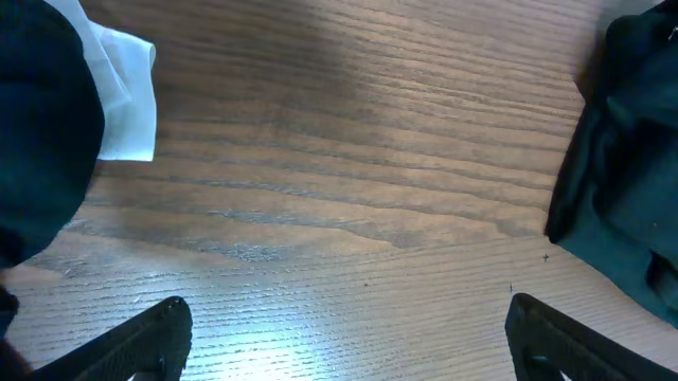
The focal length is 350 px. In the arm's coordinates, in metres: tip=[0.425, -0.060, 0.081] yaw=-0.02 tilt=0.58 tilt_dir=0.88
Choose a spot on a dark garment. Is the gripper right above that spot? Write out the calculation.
Dark garment: at (612, 213)
Where the gripper would land: (273, 253)
Error right in the image ≈ 0.231 m
Error up in the image ≈ 0.018 m
Image right, in the arm's axes = (cos(yaw), sin(yaw)) = (cos(-0.02), sin(-0.02)) = (1.000, -0.020)
Image up, in the arm's axes = (-sin(yaw), cos(yaw)) = (0.020, 1.000)
Move = error right × image right + error up × image up = 0.231 × (1.000, -0.020) + 0.018 × (0.020, 1.000) = (0.231, 0.013) m
Target = tip + move = (0.425, -0.060) + (0.231, 0.013) = (0.656, -0.047) m
Distance to move = √(0.231² + 0.013²) = 0.231 m
Lined up (within 0.02 m)? 0.231 ≥ 0.02, so no
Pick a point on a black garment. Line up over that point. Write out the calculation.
Black garment: at (50, 106)
Where the gripper would land: (273, 253)
Error right in the image ≈ -0.081 m
Error up in the image ≈ 0.060 m
Image right, in the arm's axes = (cos(yaw), sin(yaw)) = (cos(-0.02), sin(-0.02)) = (1.000, -0.020)
Image up, in the arm's axes = (-sin(yaw), cos(yaw)) = (0.020, 1.000)
Move = error right × image right + error up × image up = -0.081 × (1.000, -0.020) + 0.060 × (0.020, 1.000) = (-0.080, 0.062) m
Target = tip + move = (0.425, -0.060) + (-0.080, 0.062) = (0.345, 0.002) m
Distance to move = √((-0.080)² + 0.062²) = 0.101 m
Lined up to begin with (within 0.02 m)? 0.101 ≥ 0.02, so no
